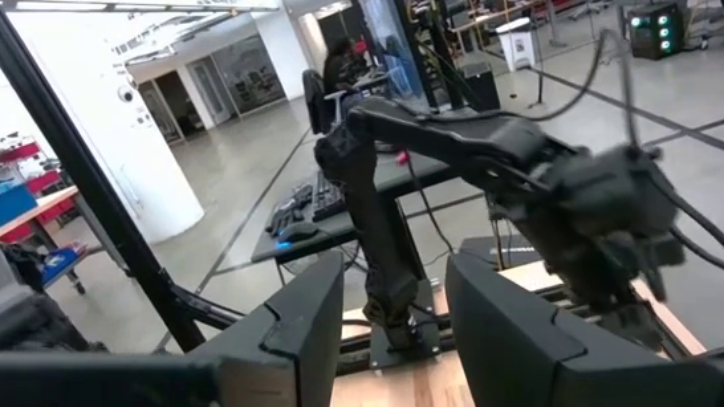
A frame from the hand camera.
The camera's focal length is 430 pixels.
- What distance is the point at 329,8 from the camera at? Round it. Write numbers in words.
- five hundred ninety-nine centimetres
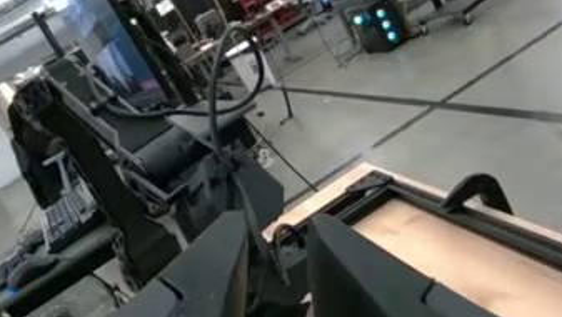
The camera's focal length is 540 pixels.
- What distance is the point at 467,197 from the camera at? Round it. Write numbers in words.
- seventy-one centimetres
